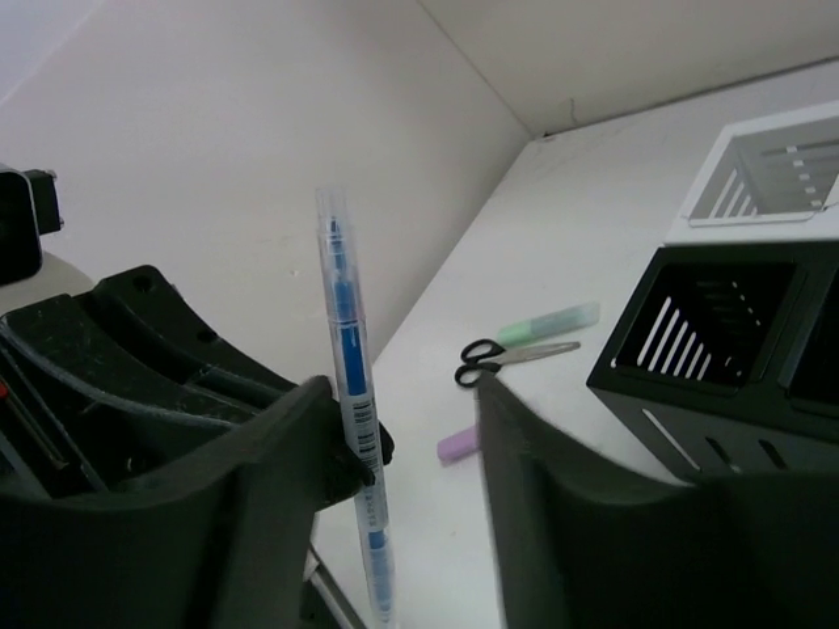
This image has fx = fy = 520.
[request] Going 130 mm along the direction the fingers point: short of the pale green marker seen at (569, 320) still? (yes/no)
[reply] yes
[request] find the forward offset of the pink marker seen at (462, 444) from the fingertips along the gripper's pointing direction
Give it in mm. Just the number.
[reply] 155
[request] How far across, left or right, is the pink marker seen at (462, 444) from the jaws (mm)?
[reply] right 46
